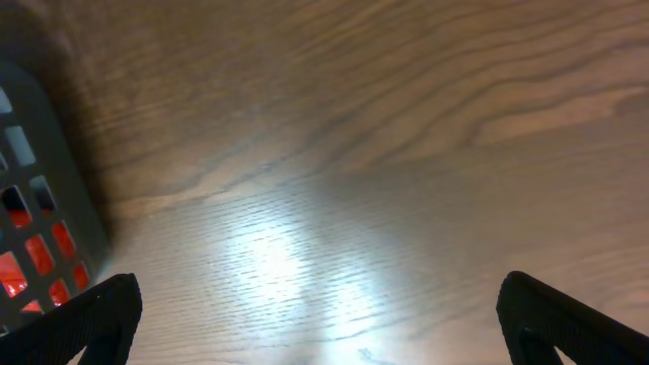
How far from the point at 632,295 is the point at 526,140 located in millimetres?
177

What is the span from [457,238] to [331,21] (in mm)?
201

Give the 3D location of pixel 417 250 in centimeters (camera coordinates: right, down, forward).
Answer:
(8.3, 6.0, 28.5)

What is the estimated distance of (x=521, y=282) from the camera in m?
0.08

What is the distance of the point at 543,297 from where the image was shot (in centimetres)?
7.5

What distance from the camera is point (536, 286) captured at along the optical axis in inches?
3.09

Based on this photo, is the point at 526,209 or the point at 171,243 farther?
the point at 171,243

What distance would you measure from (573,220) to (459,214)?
92 millimetres

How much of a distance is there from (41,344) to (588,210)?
0.34 metres

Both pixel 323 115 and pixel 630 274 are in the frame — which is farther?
pixel 630 274

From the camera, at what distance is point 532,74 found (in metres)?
0.23

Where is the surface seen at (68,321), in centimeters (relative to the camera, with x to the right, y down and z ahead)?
(-5.3, 2.9, 6.8)

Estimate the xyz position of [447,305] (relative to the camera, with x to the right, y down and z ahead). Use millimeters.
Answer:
(116, 114, 300)

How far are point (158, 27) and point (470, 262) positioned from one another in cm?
31.3

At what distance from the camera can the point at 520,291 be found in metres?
0.08

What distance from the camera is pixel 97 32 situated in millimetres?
245

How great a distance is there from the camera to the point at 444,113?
9.72 inches

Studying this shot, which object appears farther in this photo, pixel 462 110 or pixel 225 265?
pixel 225 265

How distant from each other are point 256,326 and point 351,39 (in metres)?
0.27

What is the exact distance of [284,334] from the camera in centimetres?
32.3

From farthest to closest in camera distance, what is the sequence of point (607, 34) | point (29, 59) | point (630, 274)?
point (630, 274) → point (29, 59) → point (607, 34)

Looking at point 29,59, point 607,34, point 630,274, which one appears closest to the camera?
point 607,34

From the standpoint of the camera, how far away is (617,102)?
9.31 inches
